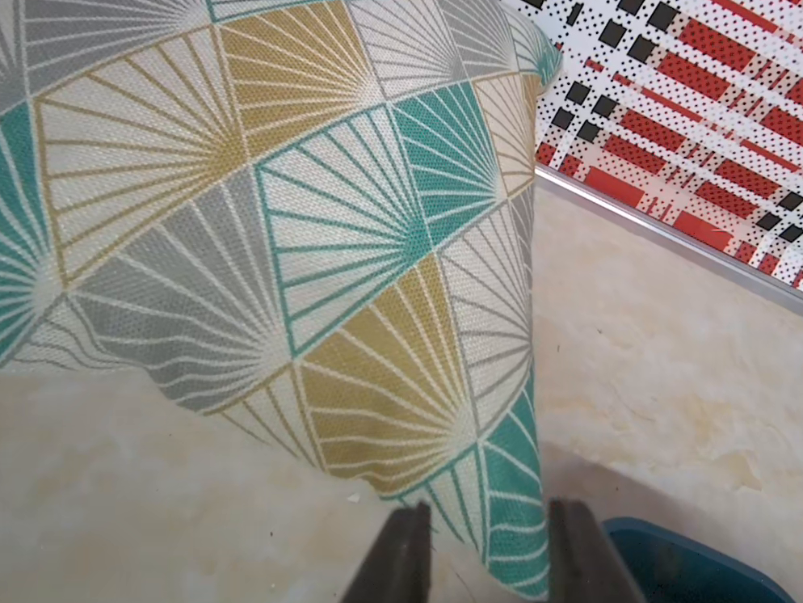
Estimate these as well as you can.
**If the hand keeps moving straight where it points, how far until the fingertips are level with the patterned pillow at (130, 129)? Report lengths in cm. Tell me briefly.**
14.0 cm.

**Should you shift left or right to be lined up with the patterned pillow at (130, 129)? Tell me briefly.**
Looks like left.

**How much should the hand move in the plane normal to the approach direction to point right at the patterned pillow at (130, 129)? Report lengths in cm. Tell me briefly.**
You'd move 13.6 cm left and 2.3 cm up.

